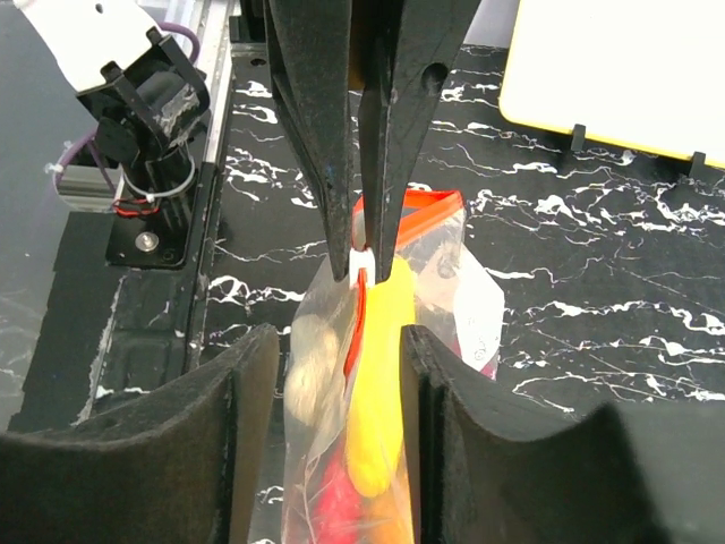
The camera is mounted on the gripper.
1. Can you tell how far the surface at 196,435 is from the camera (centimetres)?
Roughly 7.2 centimetres.
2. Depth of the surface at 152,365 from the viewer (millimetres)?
Around 406 millimetres.
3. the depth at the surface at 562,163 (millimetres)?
Close to 569 millimetres.
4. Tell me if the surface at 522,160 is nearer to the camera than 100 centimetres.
yes
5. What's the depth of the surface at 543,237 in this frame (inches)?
Its depth is about 20.3 inches.
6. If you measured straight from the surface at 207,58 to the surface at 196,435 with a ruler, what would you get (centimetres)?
They're about 59.9 centimetres apart.
